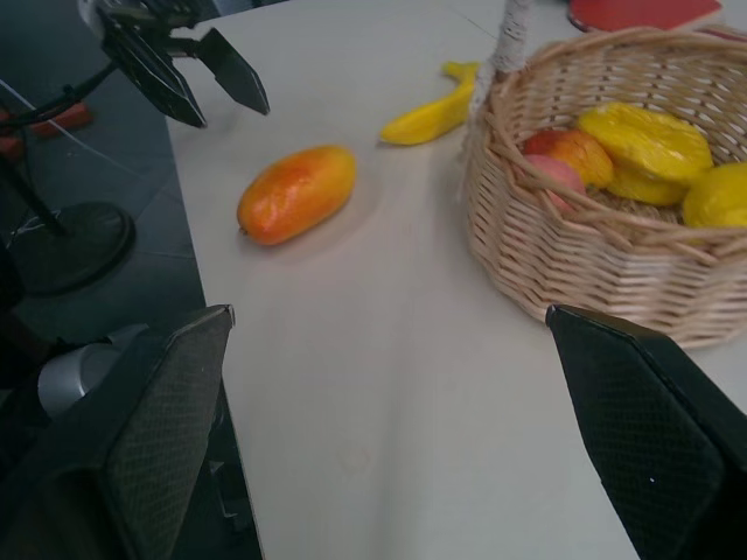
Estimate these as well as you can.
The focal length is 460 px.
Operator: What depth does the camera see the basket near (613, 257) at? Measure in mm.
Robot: About 236 mm
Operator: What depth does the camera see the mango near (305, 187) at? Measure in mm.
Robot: About 337 mm
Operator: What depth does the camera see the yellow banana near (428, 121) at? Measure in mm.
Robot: About 408 mm
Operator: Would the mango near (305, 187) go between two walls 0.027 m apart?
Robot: No
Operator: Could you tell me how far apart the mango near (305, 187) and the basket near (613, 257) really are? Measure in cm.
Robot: About 20.7 cm
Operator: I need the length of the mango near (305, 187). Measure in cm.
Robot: About 10.5 cm
